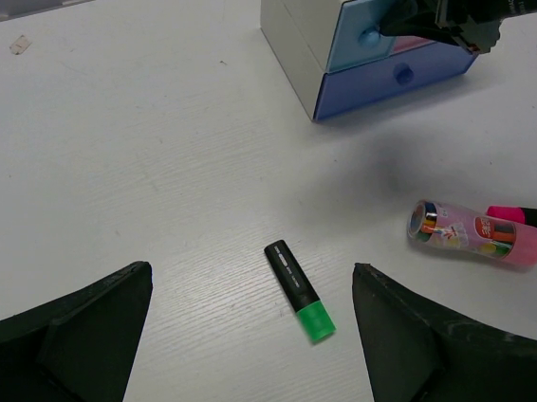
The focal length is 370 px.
In which direction and by how much should the end effector translate sideways to align with the violet-blue drawer at [351, 88]?

4.1 inches right or so.

The gripper must shift which way to line up with the green-capped marker, left or right?

Easy: right.

How far must I translate sideways so my jaws align with the light blue drawer at [360, 45]?

3.9 inches right to line up with the light blue drawer at [360, 45].

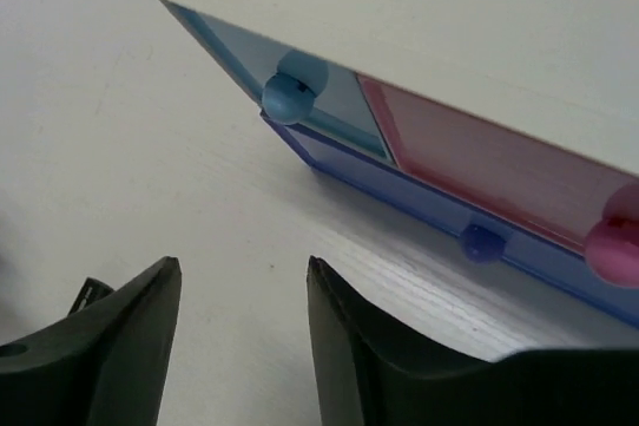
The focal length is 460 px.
In which direction and by how much should the end effector translate sideways to align with the pink drawer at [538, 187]?

3.2 inches right or so.

